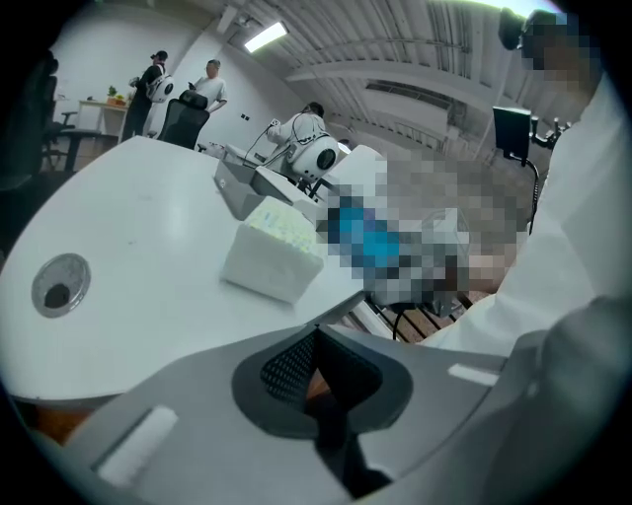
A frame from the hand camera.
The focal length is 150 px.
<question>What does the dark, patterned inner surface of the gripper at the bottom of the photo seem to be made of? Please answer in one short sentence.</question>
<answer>It seems to be made of black rubber or plastic.</answer>
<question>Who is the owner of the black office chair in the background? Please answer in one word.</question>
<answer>Unknown</answer>
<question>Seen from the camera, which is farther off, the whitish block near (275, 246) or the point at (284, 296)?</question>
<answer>the point at (284, 296)</answer>
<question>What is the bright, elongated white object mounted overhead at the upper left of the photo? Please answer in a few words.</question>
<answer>A ceiling light.</answer>
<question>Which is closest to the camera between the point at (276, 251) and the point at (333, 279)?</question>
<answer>the point at (276, 251)</answer>
